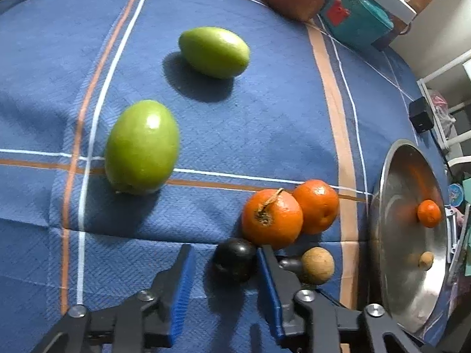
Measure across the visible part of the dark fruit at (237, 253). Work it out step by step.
Real size ~ 2.2 cm
Edge pixels: (228, 278), (243, 239)
Size in pixels = sqrt((243 - 228)**2 + (278 - 239)**2) = 42 px
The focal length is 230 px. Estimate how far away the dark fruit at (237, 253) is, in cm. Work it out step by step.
Depth = focal length * real size / size in pixels = 230 * 2.2 / 42 = 12.0 cm
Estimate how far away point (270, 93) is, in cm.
17.6
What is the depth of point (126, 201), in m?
0.122
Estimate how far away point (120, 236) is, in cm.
11.7
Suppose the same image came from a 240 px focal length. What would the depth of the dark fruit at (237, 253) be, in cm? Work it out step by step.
Depth = focal length * real size / size in pixels = 240 * 2.2 / 42 = 12.6 cm
